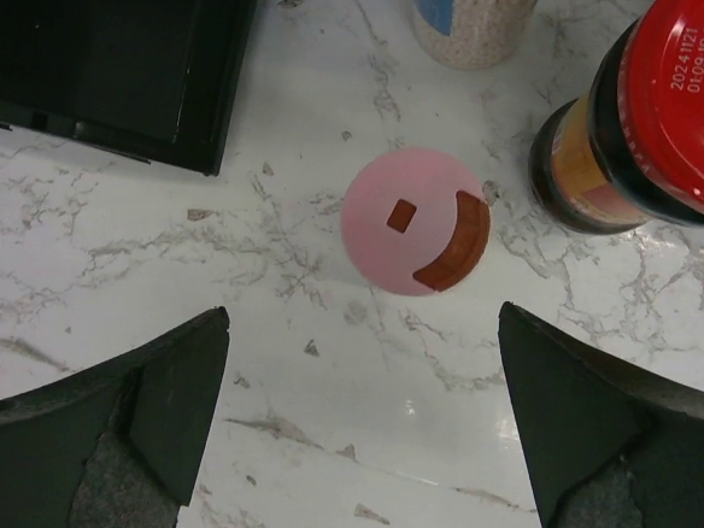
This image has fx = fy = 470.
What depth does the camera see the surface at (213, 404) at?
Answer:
0.138 m
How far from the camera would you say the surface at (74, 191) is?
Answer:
0.286 m
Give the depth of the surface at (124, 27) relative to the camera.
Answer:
0.274 m
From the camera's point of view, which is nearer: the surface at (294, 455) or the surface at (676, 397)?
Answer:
the surface at (676, 397)
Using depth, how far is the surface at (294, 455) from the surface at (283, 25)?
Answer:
0.240 m
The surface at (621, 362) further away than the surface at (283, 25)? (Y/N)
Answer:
N
